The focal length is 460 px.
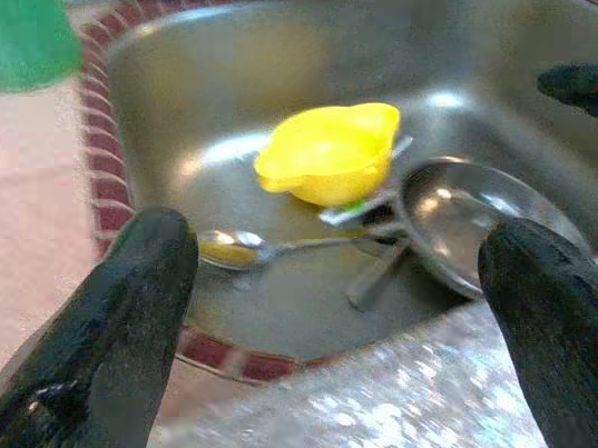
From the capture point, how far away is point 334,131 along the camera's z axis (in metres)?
0.401

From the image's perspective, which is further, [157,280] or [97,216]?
[97,216]

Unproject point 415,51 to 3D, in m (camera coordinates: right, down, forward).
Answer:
(0.121, -0.179, 0.459)

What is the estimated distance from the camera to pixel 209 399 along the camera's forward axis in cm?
12.9

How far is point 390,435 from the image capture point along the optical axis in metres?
0.110

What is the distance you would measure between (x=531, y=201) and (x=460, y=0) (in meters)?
0.213

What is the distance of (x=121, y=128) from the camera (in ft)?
0.881

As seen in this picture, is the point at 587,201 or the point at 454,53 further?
the point at 454,53

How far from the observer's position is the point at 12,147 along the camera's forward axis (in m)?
0.222

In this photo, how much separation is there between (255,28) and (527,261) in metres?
0.352

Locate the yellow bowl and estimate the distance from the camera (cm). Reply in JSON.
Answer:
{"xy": [330, 153], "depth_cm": 38.2}

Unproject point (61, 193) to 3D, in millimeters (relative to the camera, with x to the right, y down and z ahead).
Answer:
(-105, -13, 198)

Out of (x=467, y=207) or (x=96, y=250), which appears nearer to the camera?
(x=96, y=250)

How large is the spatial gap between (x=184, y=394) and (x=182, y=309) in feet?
0.179

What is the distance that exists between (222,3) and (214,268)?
0.214 meters

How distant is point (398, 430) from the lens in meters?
0.110

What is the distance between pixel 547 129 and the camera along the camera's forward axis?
1.422ft

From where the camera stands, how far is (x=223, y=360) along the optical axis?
0.475 feet

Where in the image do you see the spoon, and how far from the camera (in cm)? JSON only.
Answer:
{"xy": [233, 250], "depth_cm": 34.8}
